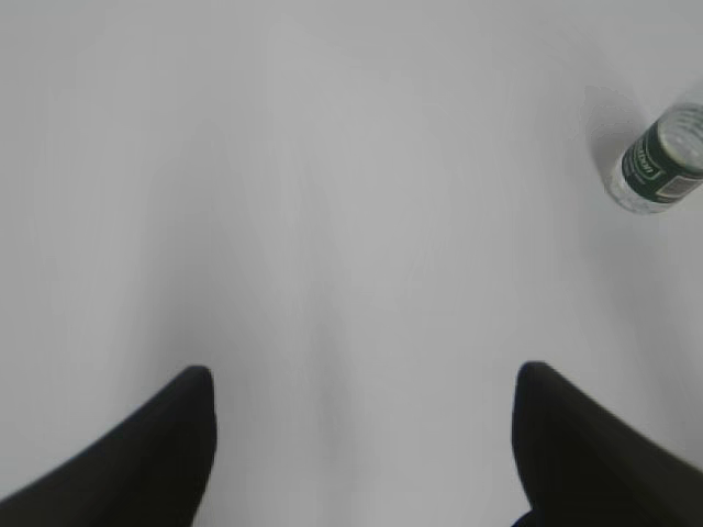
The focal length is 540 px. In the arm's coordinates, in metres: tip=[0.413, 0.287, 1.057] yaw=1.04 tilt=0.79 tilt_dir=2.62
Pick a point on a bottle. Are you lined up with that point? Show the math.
Bottle: at (657, 170)
Going straight down, the gripper lands at: (360, 466)
Gap right in the image ≈ 0.235 m
Gap up in the image ≈ 0.217 m
Image right, in the arm's axes = (cos(yaw), sin(yaw)) = (cos(1.04), sin(1.04)) = (0.506, 0.862)
Image up, in the arm's axes = (-sin(yaw), cos(yaw)) = (-0.862, 0.506)
Move = gap right × image right + gap up × image up = 0.235 × (0.506, 0.862) + 0.217 × (-0.862, 0.506) = (-0.068, 0.312) m
New position = tip + move = (0.413, 0.287) + (-0.068, 0.312) = (0.345, 0.599) m
Length of the move = √((-0.068)² + 0.312²) = 0.319 m
Lined up (within 0.02 m)? 0.319 ≥ 0.02, so no
